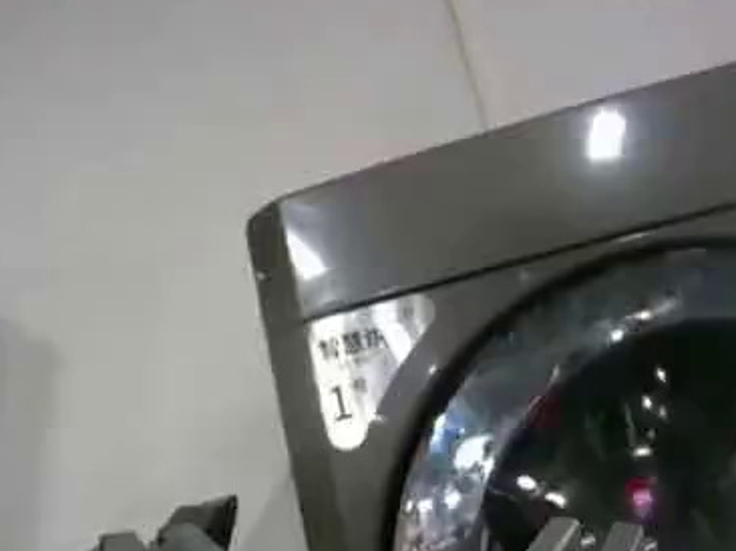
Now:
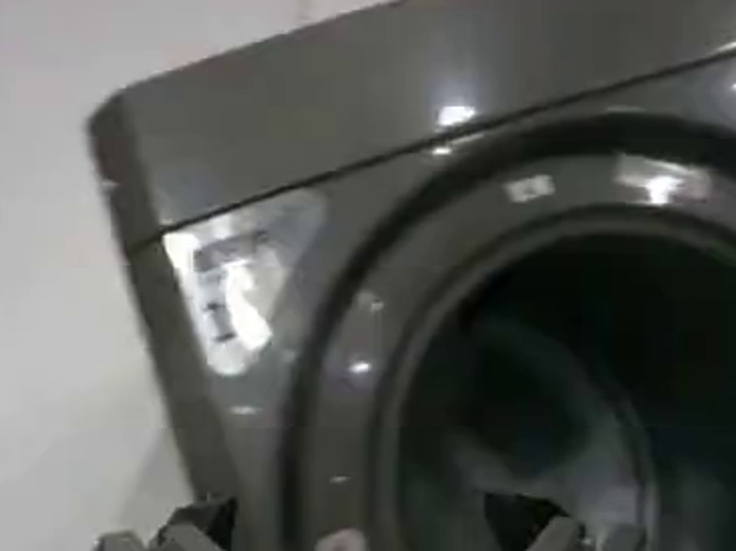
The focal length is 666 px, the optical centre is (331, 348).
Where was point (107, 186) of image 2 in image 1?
[258, 276]
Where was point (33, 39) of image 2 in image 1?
[219, 87]
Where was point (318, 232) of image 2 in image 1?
[426, 333]
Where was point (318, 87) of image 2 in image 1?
[441, 201]
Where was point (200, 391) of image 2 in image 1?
[319, 459]
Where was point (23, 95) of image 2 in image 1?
[207, 138]
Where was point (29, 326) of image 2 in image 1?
[197, 344]
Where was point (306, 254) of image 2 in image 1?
[417, 350]
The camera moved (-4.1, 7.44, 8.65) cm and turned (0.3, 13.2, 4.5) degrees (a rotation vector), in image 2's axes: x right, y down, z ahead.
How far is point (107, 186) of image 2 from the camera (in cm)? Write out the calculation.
Same point in image 1: (258, 276)
Lens distortion: small
Without the rotation = (258, 276) rotated by (-0.3, -13.2, -4.5) degrees = (90, 288)
Disparity in y = 288 - 186 = 102 px
Pixels from centre = 288 - 348 = -60 px
Depth = (focal length * move down - pixels from centre * move ahead) / disparity = (666 * 7.44 - (-60) * 8.65) / 102 = (4955.04 - (-519)) / 102 = 5474.04 / 102 = 53.7 cm
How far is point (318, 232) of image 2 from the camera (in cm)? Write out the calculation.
Same point in image 1: (426, 333)
Lens distortion: small
Without the rotation = (426, 333) rotated by (-0.3, -13.2, -4.5) degrees = (271, 335)
Disparity in y = 335 - 232 = 103 px
Pixels from centre = 335 - 348 = -13 px
Depth = (focal length * move down - pixels from centre * move ahead) / disparity = (666 * 7.44 - (-13) * 8.65) / 103 = (4955.04 - (-112.45)) / 103 = 5067.49 / 103 = 49.2 cm
